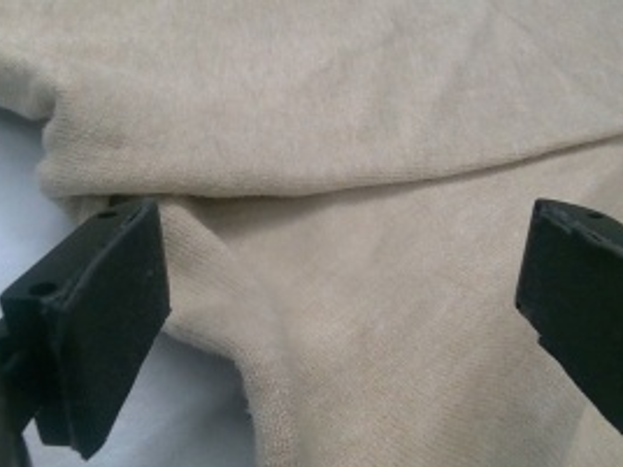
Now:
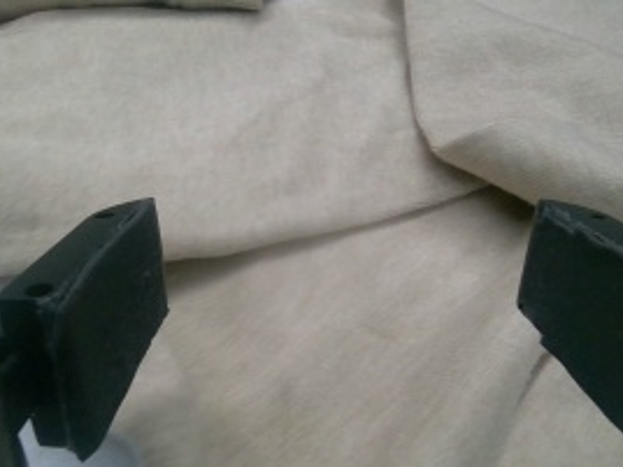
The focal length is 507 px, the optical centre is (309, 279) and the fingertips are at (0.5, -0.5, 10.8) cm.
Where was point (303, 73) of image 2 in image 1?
[372, 26]
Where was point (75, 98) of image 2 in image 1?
[145, 31]
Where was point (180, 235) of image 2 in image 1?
[260, 170]
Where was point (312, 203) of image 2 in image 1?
[387, 151]
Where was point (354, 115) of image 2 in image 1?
[424, 70]
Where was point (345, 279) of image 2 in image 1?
[419, 229]
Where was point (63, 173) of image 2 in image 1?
[144, 98]
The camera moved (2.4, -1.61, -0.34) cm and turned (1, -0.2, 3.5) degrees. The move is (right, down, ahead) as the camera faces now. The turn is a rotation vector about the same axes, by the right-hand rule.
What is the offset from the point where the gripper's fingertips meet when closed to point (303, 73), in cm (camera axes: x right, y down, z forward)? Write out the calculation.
Match in image 1: (372, 26)
Lens distortion: small
With the camera's turn undone = (372, 26) rotated by (-1, 0.2, -3.5) degrees = (358, 33)
Parallax in x = 358 - 303 = 55 px
Pixels from centre = 358 - 309 = 49 px
Depth = (focal length * move right - pixels from centre * move ahead) / parallax = (507 * 2.4 - 49 * (-0.34)) / 55 = (1216.8 - (-16.66)) / 55 = 1233.46 / 55 = 22.4 cm
Right of the camera = (x - centre x) * depth / focal length = (303 - 309) * 22.4 / 507 = -0.3 cm
Down from the camera = (y - centre y) * depth / focal length = (73 - 279) * 22.4 / 507 = -9.1 cm
Offset = (right, down, depth) - fingertips = (-0.3, -9.1, 22.4) - (0.5, -0.5, 10.8) = (-0.8, -8.6, 11.6) cm
Between the fingers? no
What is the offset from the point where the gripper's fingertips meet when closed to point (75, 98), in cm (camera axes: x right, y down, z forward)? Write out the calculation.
Match in image 1: (145, 31)
Lens distortion: small
With the camera's turn undone = (145, 31) rotated by (-1, 0.2, -3.5) degrees = (134, 52)
Parallax in x = 134 - 75 = 59 px
Pixels from centre = 134 - 309 = -175 px
Depth = (focal length * move right - pixels from centre * move ahead) / parallax = (507 * 2.4 - (-175) * (-0.34)) / 59 = (1216.8 - 59.5) / 59 = 1157.3 / 59 = 19.6 cm
Right of the camera = (x - centre x) * depth / focal length = (75 - 309) * 19.6 / 507 = -9.0 cm
Down from the camera = (y - centre y) * depth / focal length = (98 - 279) * 19.6 / 507 = -7.0 cm
Offset = (right, down, depth) - fingertips = (-9.0, -7.0, 19.6) - (0.5, -0.5, 10.8) = (-9.5, -6.5, 8.8) cm
Between the fingers? no
